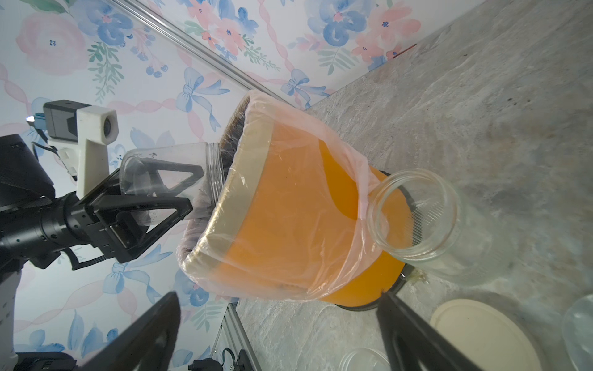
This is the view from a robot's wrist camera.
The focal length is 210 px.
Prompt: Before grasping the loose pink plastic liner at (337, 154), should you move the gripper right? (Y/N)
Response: Y.

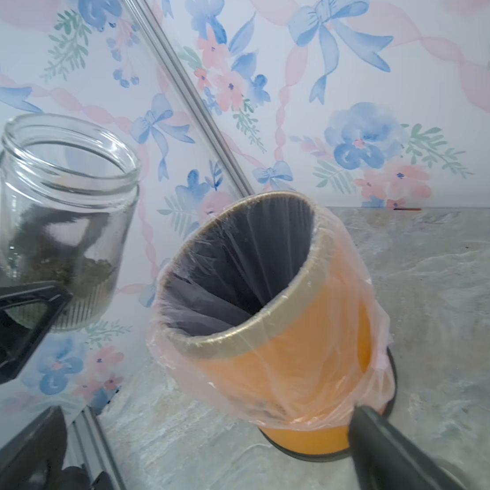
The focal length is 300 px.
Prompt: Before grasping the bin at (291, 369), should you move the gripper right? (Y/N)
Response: Y.

